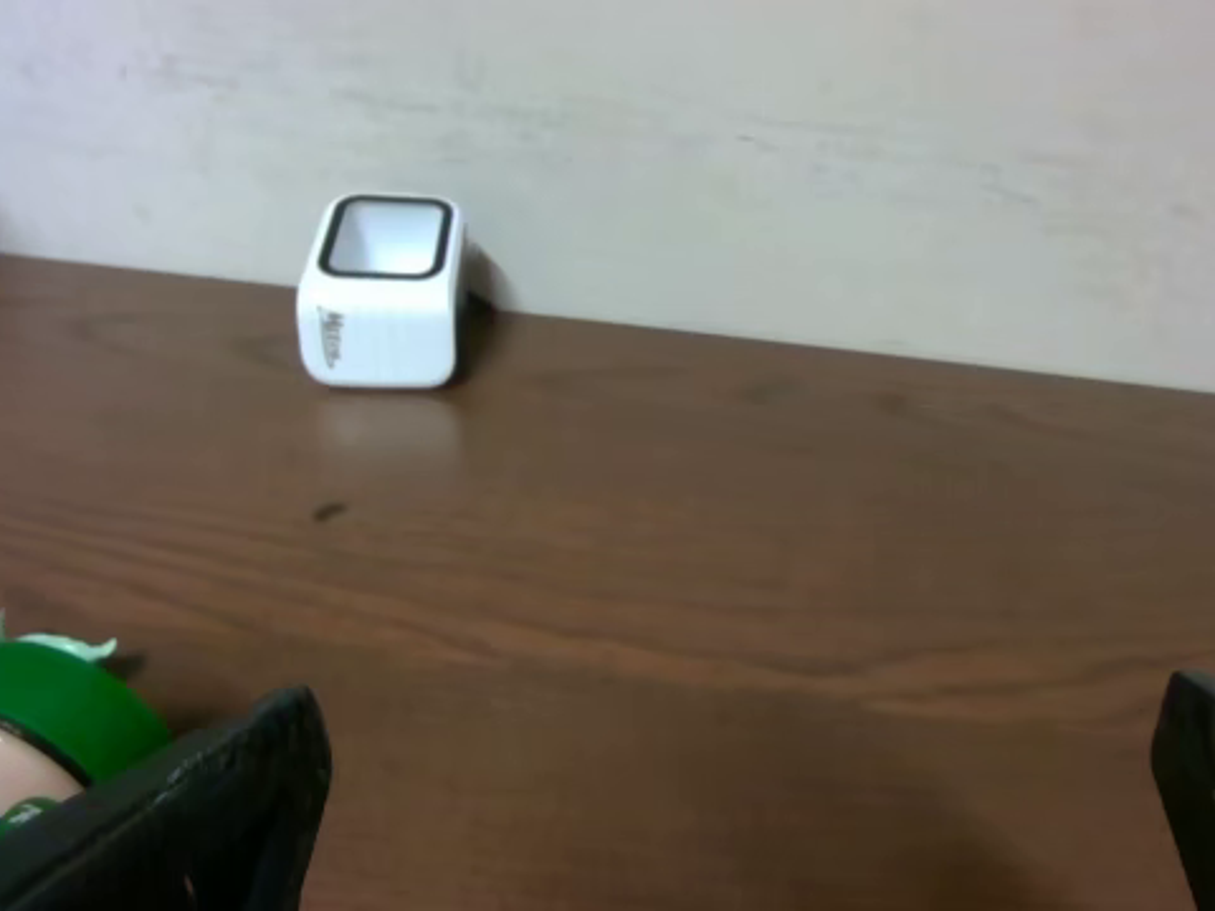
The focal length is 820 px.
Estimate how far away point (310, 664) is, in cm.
30.9
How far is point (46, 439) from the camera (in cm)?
41.4
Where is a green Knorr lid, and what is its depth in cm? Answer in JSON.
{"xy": [21, 684], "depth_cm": 21.3}
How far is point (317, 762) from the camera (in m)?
0.094
